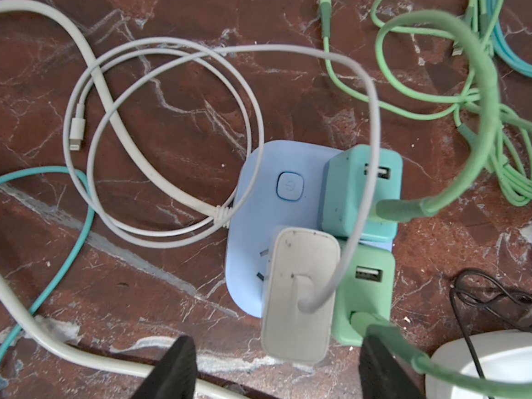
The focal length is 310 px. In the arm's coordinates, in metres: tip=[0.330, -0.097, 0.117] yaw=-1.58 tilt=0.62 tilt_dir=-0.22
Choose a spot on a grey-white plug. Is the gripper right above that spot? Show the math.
Grey-white plug: at (287, 334)
Spot straight below the gripper: (266, 333)
Gap right in the image ≈ 0.008 m
Gap up in the image ≈ 0.000 m
Image right, in the arm's axes = (cos(yaw), sin(yaw)) = (cos(-1.58), sin(-1.58)) = (-0.009, -1.000)
Image up, in the arm's axes = (-sin(yaw), cos(yaw)) = (1.000, -0.009)
Move = gap right × image right + gap up × image up = 0.008 × (-0.009, -1.000) + 0.000 × (1.000, -0.009) = (0.000, -0.008) m
Goal = tip + move = (0.330, -0.097) + (0.000, -0.008) = (0.330, -0.105) m
Length of the move = √(0.000² + (-0.008)²) = 0.008 m
Lined up (within 0.02 m)? 0.008 < 0.02, so yes
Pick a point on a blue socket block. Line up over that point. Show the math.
Blue socket block: at (249, 238)
Spot straight below the gripper: (266, 333)
Gap right in the image ≈ -0.002 m
Gap up in the image ≈ 0.030 m
Image right, in the arm's axes = (cos(yaw), sin(yaw)) = (cos(-1.58), sin(-1.58)) = (-0.009, -1.000)
Image up, in the arm's axes = (-sin(yaw), cos(yaw)) = (1.000, -0.009)
Move = gap right × image right + gap up × image up = -0.002 × (-0.009, -1.000) + 0.030 × (1.000, -0.009) = (0.030, 0.002) m
Goal = tip + move = (0.330, -0.097) + (0.030, 0.002) = (0.360, -0.095) m
Length of the move = √(0.030² + 0.002²) = 0.030 m
Lined up before the move (within 0.02 m)? 0.030 ≥ 0.02, so no
